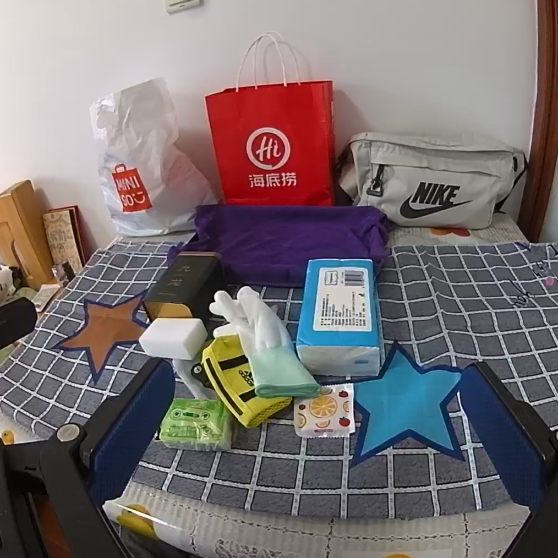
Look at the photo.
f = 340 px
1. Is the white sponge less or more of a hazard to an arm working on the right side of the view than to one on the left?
less
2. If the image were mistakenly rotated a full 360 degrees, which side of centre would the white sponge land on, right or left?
left
